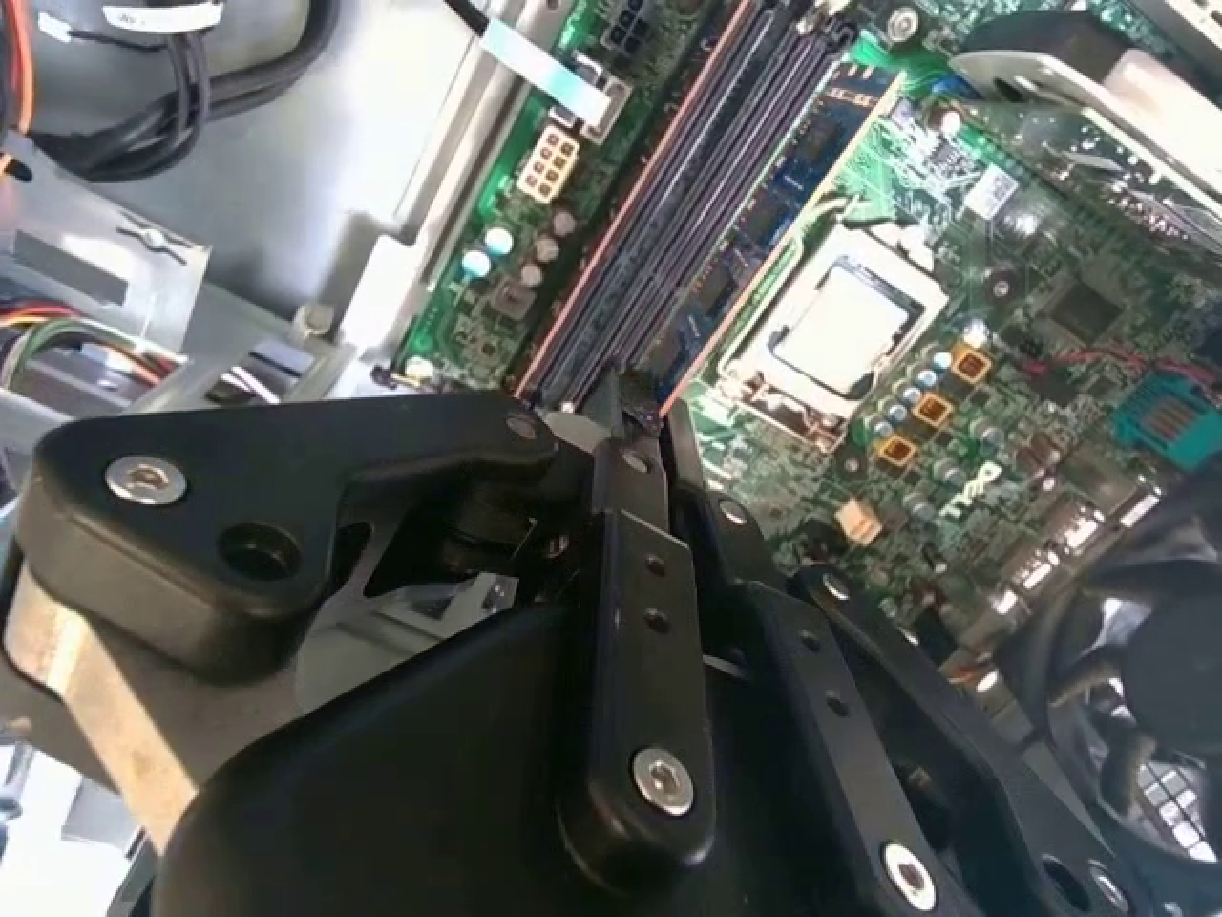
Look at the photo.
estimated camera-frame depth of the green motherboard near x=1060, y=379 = 25.5 centimetres
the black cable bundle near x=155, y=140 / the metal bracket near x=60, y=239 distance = 4.2 centimetres
